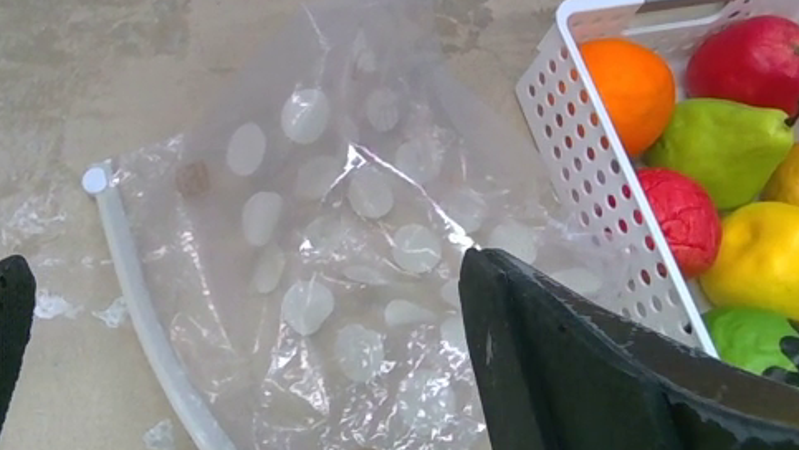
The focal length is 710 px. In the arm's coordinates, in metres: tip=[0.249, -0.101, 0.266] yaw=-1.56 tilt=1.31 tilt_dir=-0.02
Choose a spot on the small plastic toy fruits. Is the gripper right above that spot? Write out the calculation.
Small plastic toy fruits: pixel (778, 257)
Where the gripper would land: (209, 404)
Error right in the picture: about 0.312 m
Error up in the picture: about 0.078 m
Picture right, in the arm's axes = (cos(yaw), sin(yaw)) = (cos(-1.56), sin(-1.56)) = (0.011, -1.000)
Picture up, in the arm's axes = (-sin(yaw), cos(yaw)) = (1.000, 0.011)
Move = error right * picture right + error up * picture up = 0.312 * (0.011, -1.000) + 0.078 * (1.000, 0.011) = (0.081, -0.311) m
New position = tip + move = (0.249, -0.101) + (0.081, -0.311) = (0.330, -0.412) m
Distance to move = sqrt(0.081^2 + (-0.311)^2) = 0.321 m
Lined up (within 0.02 m)? 0.321 >= 0.02, so no
